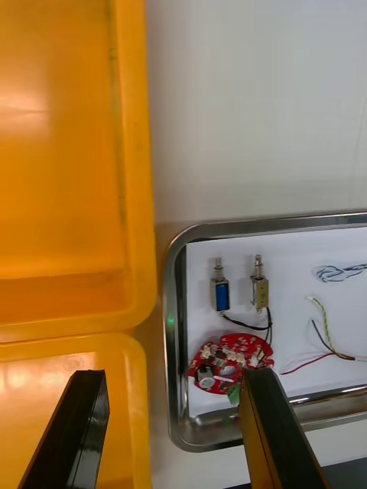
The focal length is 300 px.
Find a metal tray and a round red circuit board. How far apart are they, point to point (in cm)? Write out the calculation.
Metal tray: pixel (223, 429), depth ≈ 33.4 cm
Round red circuit board: pixel (213, 367), depth ≈ 31.7 cm
Offset in the image plane ≈ 7.8 cm
Depth offset = 33.4 - 31.7 = 1.7 cm
Straight-line distance = √(offset in the image plane² + depth offset²) = √(7.8² + 1.7²) = 8.0 cm
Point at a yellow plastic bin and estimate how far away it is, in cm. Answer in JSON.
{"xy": [76, 208], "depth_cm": 25.3}
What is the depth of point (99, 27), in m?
0.219
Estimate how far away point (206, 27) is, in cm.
23.4
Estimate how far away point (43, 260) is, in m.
0.260
